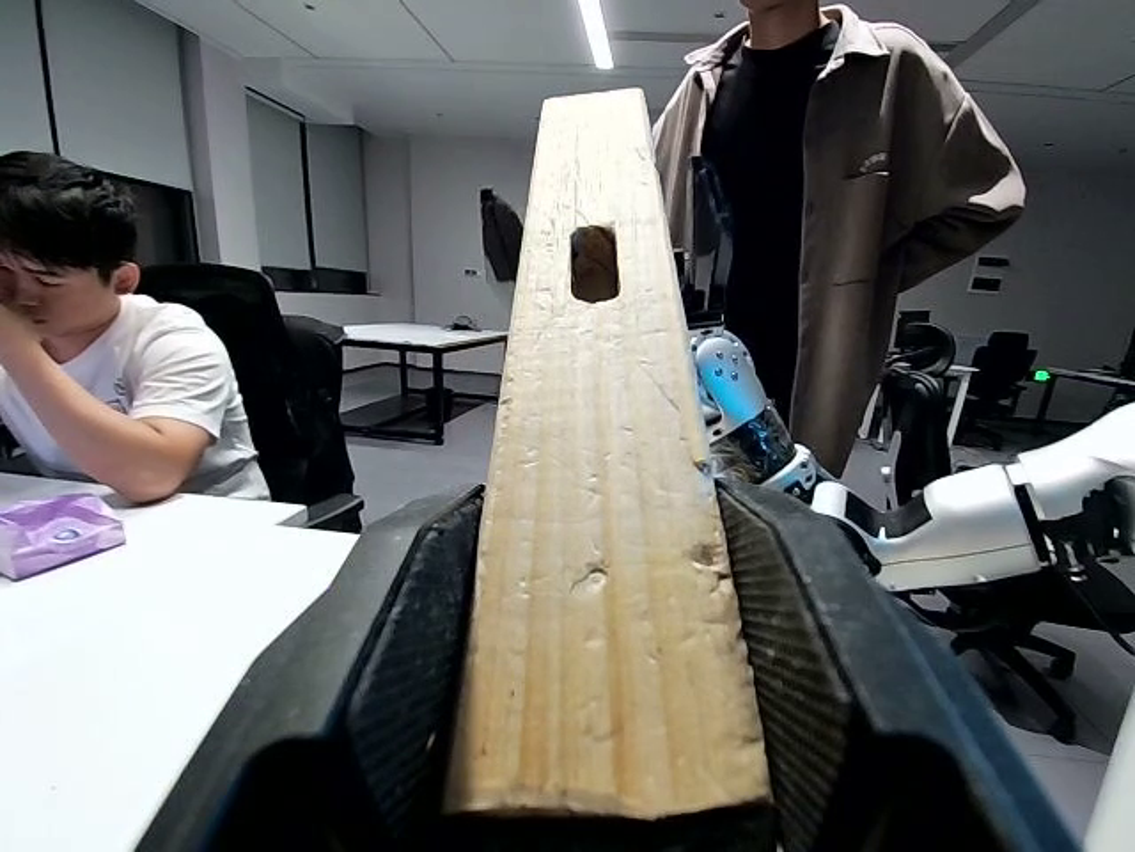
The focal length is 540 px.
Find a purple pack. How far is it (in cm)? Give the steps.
Position in the image: (52, 535)
Edge pixels: (48, 497), (65, 565)
Size in pixels = sqrt((65 - 48)^2 + (565 - 497)^2) = 70 px
Actual size ≈ 9.0 cm
Depth = focal length * actual size / size in pixels = 540 * 9.0 / 70 = 69.4 cm
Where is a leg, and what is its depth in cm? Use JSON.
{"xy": [596, 357], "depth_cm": 10.3}
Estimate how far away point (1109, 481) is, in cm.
30.6
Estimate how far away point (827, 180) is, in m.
0.83
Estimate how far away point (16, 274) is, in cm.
74.6
